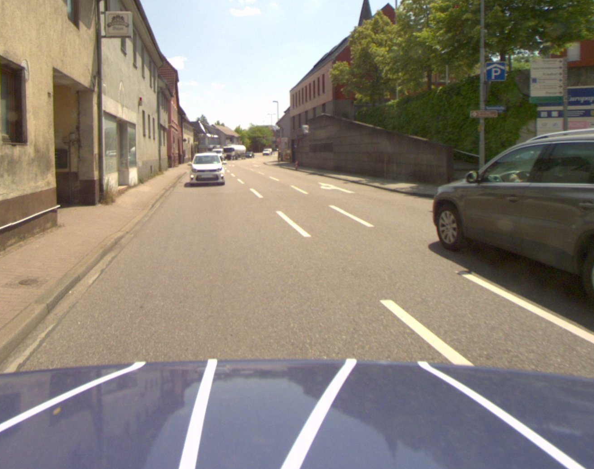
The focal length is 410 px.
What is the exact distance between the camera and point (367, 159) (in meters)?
24.2

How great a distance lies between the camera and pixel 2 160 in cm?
494

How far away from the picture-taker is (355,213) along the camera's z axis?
10.8 meters

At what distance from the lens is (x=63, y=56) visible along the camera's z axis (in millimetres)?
7067

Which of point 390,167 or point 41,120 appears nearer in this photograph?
point 41,120

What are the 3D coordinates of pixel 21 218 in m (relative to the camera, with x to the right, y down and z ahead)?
(-4.20, -0.18, 5.64)

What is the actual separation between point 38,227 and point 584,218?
707 centimetres

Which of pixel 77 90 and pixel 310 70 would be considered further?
pixel 310 70

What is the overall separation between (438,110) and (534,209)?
17433mm

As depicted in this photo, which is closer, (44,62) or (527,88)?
(44,62)

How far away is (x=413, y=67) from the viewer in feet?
72.0

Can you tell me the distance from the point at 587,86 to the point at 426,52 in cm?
845

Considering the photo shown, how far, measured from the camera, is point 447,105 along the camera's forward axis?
19776 mm

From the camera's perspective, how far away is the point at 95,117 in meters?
9.69

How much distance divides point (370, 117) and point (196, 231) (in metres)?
24.1

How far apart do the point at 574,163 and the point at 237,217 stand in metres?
7.03

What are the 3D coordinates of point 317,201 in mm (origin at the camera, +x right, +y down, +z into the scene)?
(489, -1052, 12833)

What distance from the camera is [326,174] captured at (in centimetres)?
2537

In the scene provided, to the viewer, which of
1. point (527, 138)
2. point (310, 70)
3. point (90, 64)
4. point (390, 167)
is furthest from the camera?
point (310, 70)

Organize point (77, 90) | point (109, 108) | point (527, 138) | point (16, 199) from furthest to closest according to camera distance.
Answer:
point (527, 138)
point (109, 108)
point (77, 90)
point (16, 199)

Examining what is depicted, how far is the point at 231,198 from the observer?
13.8 meters

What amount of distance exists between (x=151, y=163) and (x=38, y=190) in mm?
15148

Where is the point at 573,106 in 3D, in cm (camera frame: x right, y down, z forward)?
(937, -463, 1594)
